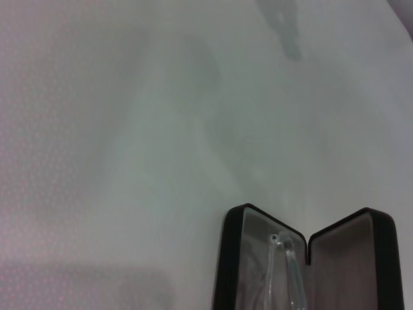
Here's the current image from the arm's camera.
- How far away from the viewer does the open case @ [232, 258] sit?
- About 20.2 cm
- Is the spot at [8, 258] further away from the camera than the spot at [92, 10]?
- No
- Any idea how far the spot at [76, 232] is from the open case @ [232, 258]?
- About 8.2 cm
- The spot at [377, 65] is how far from the camera?
- About 51.3 cm
- From where this photo was taken, how far away is the spot at [334, 143]?
- About 35.7 cm
- how much deeper in the frame is the spot at [370, 197] than the spot at [76, 232]
- About 22.0 cm
